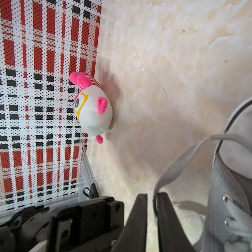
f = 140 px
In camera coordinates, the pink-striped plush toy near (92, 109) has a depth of 34.7 cm.
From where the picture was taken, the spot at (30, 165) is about 67.5 cm away.
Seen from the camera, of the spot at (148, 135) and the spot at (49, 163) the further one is the spot at (49, 163).
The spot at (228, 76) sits 12.4 cm from the camera.
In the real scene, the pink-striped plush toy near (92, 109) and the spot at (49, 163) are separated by 48.6 cm, point to point.
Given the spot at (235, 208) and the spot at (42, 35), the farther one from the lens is the spot at (42, 35).
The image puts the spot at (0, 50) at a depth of 48.9 cm.
